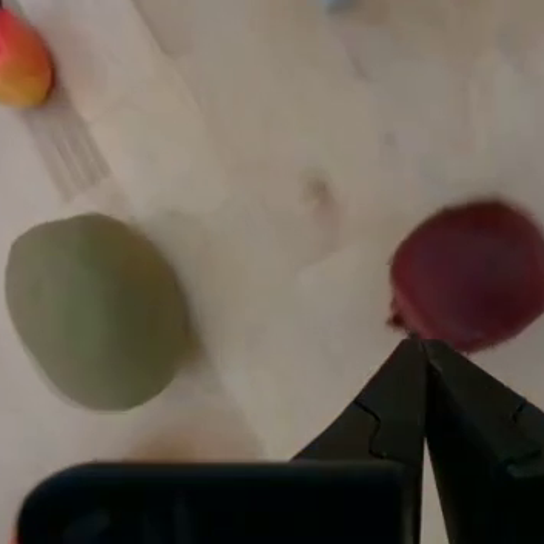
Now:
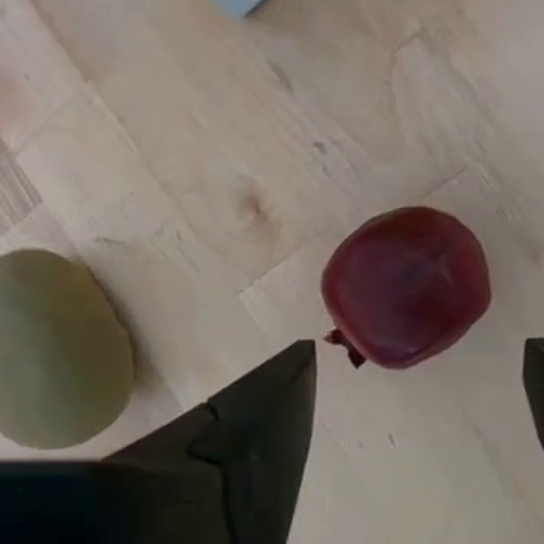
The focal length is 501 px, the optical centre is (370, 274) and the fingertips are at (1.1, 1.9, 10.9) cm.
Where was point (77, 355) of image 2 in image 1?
[138, 318]
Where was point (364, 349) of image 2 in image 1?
[432, 332]
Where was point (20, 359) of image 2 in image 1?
[86, 317]
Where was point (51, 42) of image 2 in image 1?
[136, 20]
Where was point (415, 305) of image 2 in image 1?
[483, 293]
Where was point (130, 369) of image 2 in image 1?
[182, 338]
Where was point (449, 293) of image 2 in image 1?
[520, 282]
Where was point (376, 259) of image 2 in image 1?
[451, 244]
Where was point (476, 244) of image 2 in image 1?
[543, 240]
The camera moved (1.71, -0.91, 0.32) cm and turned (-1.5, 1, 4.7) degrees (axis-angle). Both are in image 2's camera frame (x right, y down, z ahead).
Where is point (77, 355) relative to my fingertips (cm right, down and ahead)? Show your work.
Same point in image 1: (138, 318)
Lens distortion: small
Without the rotation = (138, 318) rotated by (1.5, -1, -4.7) degrees = (132, 324)
Disparity in x = 132 − 77 = 55 px
Pixels from centre = 132 − 370 = -238 px
Depth = (focal length × move right − pixels from centre × move ahead) / disparity = (501 × 1.71 − (-238) × 0.32) / 55 = (856.71 − (-76.16)) / 55 = 932.87 / 55 = 17.0 cm
Right of the camera = (x − centre x) × depth / focal length = (77 − 370) × 17.0 / 501 = -9.9 cm
Down from the camera = (y − centre y) × depth / focal length = (355 − 274) × 17.0 / 501 = 2.7 cm
Offset = (right, down, depth) − fingertips = (-9.9, 2.7, 17.0) − (1.1, 1.9, 10.9) = (-11.0, 0.8, 6.1) cm
Between the fingers? no
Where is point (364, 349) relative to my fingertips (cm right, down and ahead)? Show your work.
Same point in image 1: (432, 332)
Lens distortion: small
Without the rotation = (432, 332) rotated by (1.5, -1, -4.7) degrees = (427, 314)
Disparity in x = 427 − 364 = 63 px
Pixels from centre = 427 − 370 = 57 px
Depth = (focal length × move right − pixels from centre × move ahead) / disparity = (501 × 1.71 − 57 × 0.32) / 63 = (856.71 − 18.24) / 63 = 838.47 / 63 = 13.3 cm
Right of the camera = (x − centre x) × depth / focal length = (364 − 370) × 13.3 / 501 = -0.2 cm
Down from the camera = (y − centre y) × depth / focal length = (349 − 274) × 13.3 / 501 = 2.0 cm
Offset = (right, down, depth) − fingertips = (-0.2, 2.0, 13.3) − (1.1, 1.9, 10.9) = (-1.3, 0.1, 2.4) cm
Between the fingers? no
